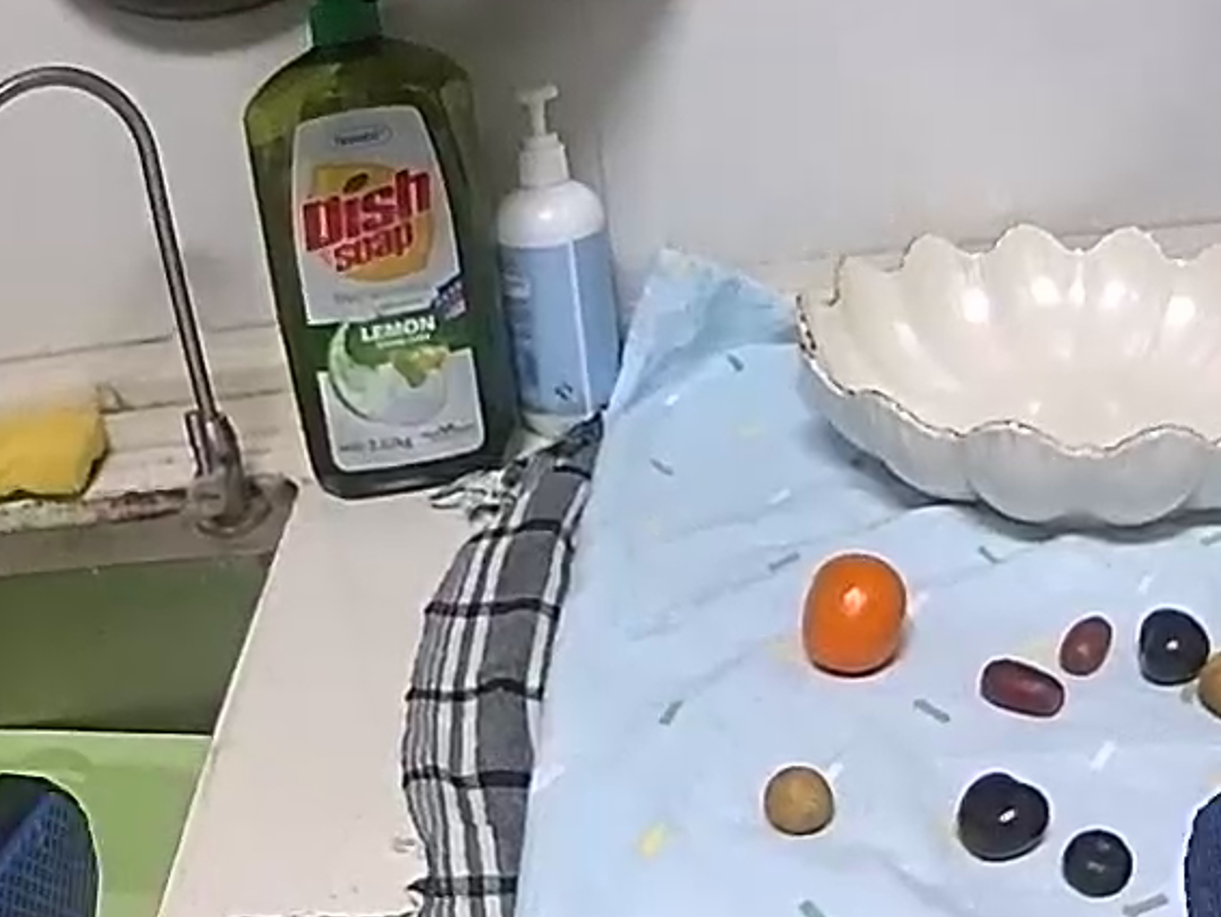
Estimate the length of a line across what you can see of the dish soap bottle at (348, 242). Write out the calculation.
Real size: about 10.7 cm
Opposite edges: (269, 256), (486, 218)
Apparent size = sqrt((486 - 269)^2 + (256 - 218)^2) = 220 px
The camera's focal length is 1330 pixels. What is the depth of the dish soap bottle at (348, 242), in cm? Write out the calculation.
Depth = focal length * real size / apparent size = 1330 * 10.7 / 220 = 64.7 cm
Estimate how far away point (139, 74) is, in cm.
69.4
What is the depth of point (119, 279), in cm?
74.4
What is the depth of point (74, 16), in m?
0.676
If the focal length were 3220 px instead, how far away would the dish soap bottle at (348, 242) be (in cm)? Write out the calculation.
Depth = focal length * real size / apparent size = 3220 * 10.7 / 220 = 156.6 cm
